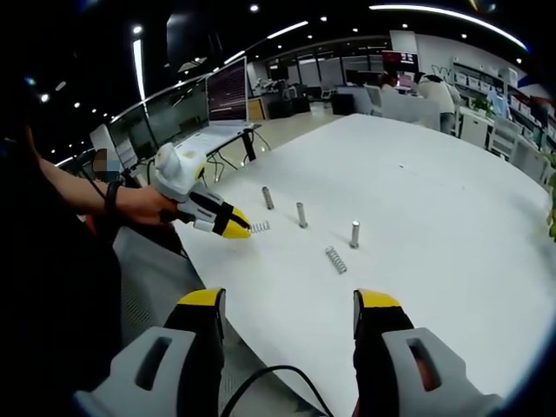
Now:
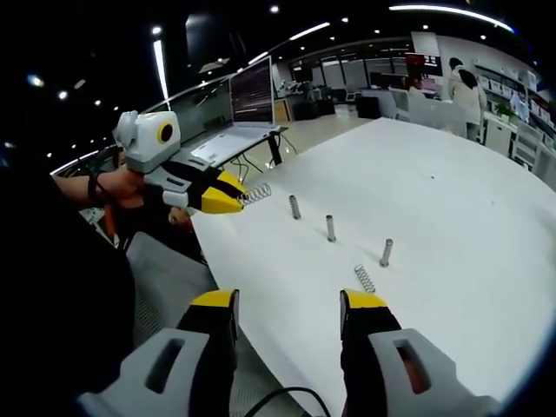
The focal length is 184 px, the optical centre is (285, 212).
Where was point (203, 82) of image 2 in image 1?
[180, 82]
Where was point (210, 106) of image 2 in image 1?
[186, 106]
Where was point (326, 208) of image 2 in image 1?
[297, 197]
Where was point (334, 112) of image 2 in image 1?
[309, 110]
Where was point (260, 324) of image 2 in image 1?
[240, 308]
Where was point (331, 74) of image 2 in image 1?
[307, 72]
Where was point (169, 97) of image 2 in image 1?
[146, 98]
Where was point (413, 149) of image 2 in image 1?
[384, 142]
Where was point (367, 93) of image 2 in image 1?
[343, 90]
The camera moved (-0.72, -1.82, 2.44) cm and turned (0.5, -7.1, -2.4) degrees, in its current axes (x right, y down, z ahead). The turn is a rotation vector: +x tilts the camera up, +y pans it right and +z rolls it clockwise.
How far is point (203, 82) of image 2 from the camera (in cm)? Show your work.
Match in image 1: (180, 82)
Lens distortion: too large to triangulate
Depth ≈ 431.7 cm
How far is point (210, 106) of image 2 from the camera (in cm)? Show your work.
Match in image 1: (186, 106)
Lens distortion: too large to triangulate
Depth ≈ 476.4 cm
